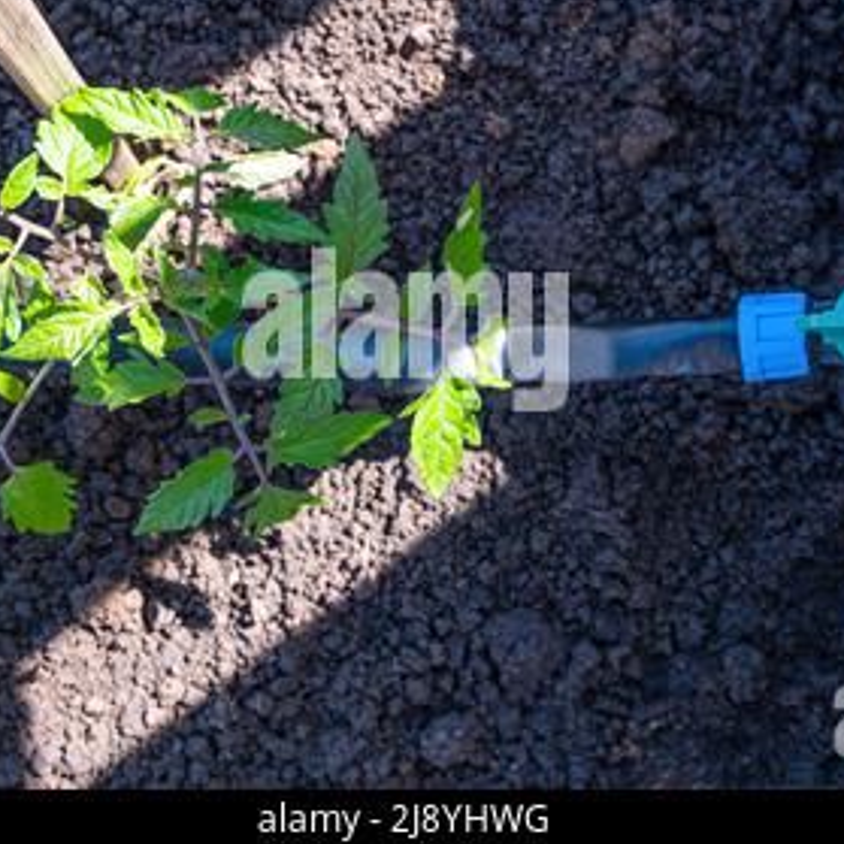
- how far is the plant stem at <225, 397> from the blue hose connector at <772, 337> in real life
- approximately 153 mm
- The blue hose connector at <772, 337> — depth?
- approximately 652 mm
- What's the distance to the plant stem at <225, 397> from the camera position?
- approximately 666 mm
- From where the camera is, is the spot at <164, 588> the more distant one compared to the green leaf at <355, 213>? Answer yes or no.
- yes
